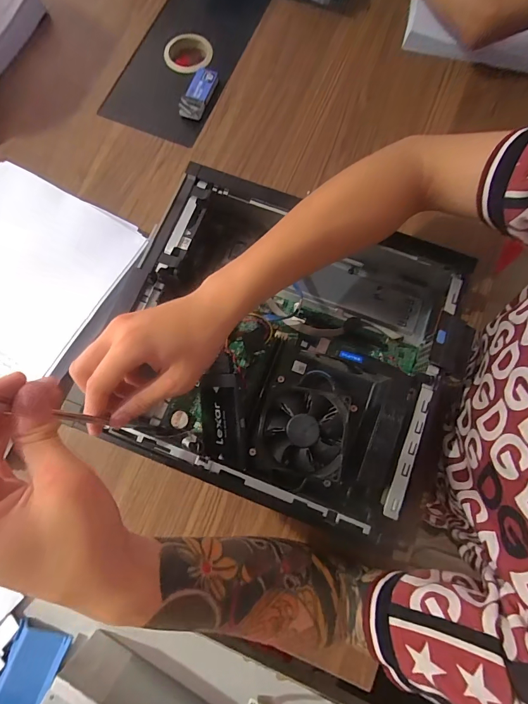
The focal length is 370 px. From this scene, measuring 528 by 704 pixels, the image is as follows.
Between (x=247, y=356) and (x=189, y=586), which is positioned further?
(x=247, y=356)

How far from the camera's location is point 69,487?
17.8 cm

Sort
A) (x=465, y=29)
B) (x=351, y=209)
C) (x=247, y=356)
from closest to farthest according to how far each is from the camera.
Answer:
(x=351, y=209), (x=247, y=356), (x=465, y=29)

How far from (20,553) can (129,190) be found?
1.479 ft

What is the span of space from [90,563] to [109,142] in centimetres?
53.1

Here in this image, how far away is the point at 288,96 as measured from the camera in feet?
1.728

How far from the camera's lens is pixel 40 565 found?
0.554 feet

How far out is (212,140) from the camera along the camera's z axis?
511 mm

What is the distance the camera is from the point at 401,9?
0.572 metres

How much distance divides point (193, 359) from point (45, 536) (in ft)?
0.470

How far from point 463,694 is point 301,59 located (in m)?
0.719

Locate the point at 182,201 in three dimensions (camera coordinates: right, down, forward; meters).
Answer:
(-0.085, -0.158, 0.383)

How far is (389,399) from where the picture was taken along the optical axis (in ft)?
1.071

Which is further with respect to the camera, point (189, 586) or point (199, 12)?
point (199, 12)

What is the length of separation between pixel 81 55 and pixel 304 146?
0.391 metres

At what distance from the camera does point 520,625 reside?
0.763ft

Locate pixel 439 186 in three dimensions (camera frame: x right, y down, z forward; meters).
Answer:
(0.154, -0.145, 0.321)

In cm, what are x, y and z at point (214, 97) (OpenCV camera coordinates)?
(-7.1, -37.0, 53.0)

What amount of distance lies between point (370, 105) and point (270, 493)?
22.56 inches

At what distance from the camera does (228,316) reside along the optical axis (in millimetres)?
294

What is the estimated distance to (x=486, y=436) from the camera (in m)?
0.299

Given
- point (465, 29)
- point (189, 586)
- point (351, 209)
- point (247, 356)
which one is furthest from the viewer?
point (465, 29)

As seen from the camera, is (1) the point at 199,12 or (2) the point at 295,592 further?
(1) the point at 199,12
